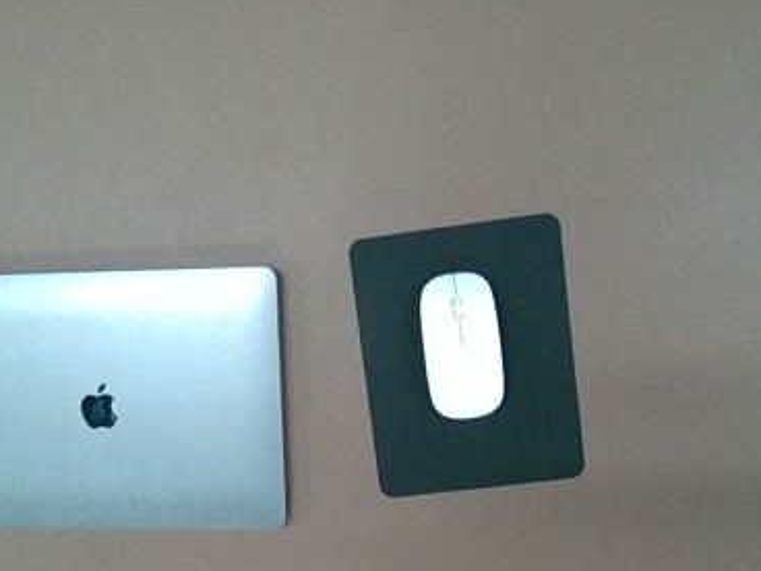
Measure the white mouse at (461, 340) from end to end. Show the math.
Physical size: about 11.2 cm
Opposite edges: (454, 274), (470, 418)
Size in the image = sqrt((470 - 454)^2 + (418 - 274)^2) = 145 px
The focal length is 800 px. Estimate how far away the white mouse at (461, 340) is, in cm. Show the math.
Distance from the camera = focal length * physical size / size in the image = 800 * 11.2 / 145 = 61.8 cm
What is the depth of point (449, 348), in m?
0.613
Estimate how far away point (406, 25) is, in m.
0.607
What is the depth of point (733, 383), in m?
0.622
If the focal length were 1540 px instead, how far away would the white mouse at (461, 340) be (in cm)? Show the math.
Distance from the camera = focal length * physical size / size in the image = 1540 * 11.2 / 145 = 119.0 cm
